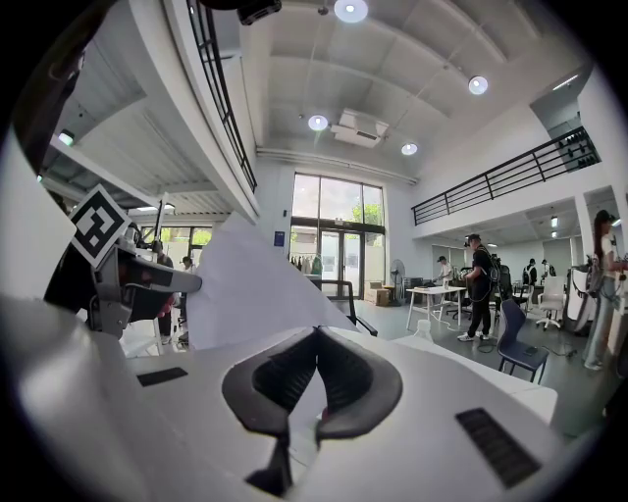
From the camera's point of view, is the surface at column 197, row 189 more than 5m away?
A) No B) Yes
A

How far away from the viewer does the surface at column 343, row 260 sit?
A) 8.2m B) 5.6m
B

Tell me the distance from the camera to the surface at column 253, row 135.
A) 4.2m B) 3.0m C) 2.1m D) 6.0m
A

how far apart the surface at column 422, row 150 and the surface at column 253, row 135
A) 11.6m B) 7.2m
B

What's the 3D distance the surface at column 343, row 260 to the surface at column 305, row 158?
A) 4.2m B) 9.2m C) 1.9m D) 20.1m
A

